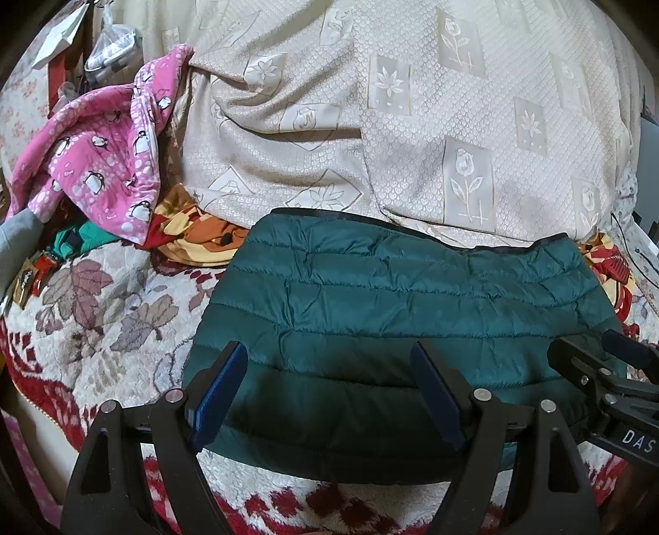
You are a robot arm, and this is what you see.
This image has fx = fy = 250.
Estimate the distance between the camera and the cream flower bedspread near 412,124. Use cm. Its depth is about 37.7 centimetres.
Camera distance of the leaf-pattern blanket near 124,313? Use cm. The leaf-pattern blanket near 124,313 sits about 32.8 centimetres away.
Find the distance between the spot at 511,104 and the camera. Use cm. Looks like 34.4 centimetres.
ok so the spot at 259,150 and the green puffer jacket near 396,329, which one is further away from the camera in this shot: the spot at 259,150
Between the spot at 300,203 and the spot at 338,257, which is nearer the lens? The spot at 338,257 is nearer.
